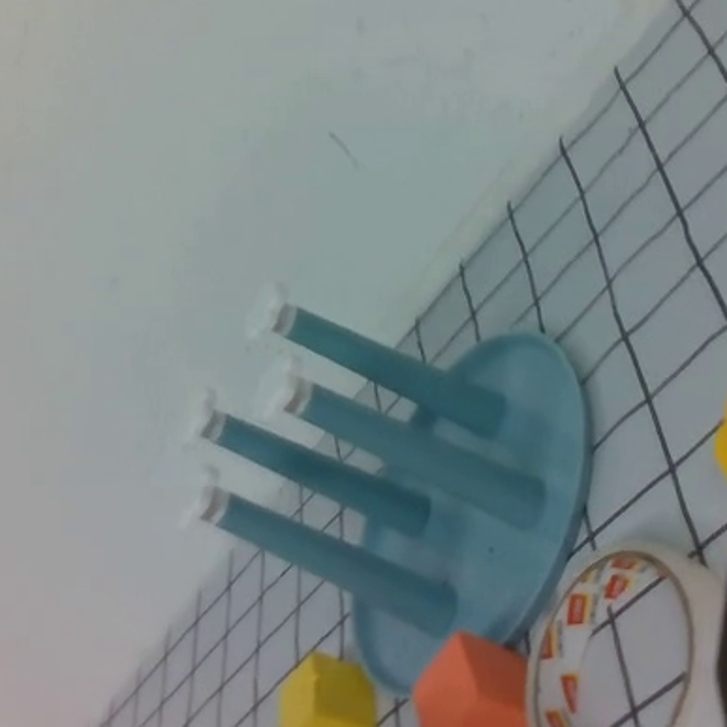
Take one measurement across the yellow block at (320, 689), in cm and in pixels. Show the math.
Physical span: about 4.3 cm
Edges: (280, 689), (372, 689)
Apparent span = 372 - 280 = 92 px
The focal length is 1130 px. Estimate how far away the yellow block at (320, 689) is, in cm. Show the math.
Depth = focal length * physical span / apparent span = 1130 * 4.3 / 92 = 52.8 cm
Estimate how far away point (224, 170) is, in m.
0.580
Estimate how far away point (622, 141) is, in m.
0.532
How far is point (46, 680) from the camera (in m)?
0.787
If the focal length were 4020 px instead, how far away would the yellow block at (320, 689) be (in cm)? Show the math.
Depth = focal length * physical span / apparent span = 4020 * 4.3 / 92 = 187.9 cm
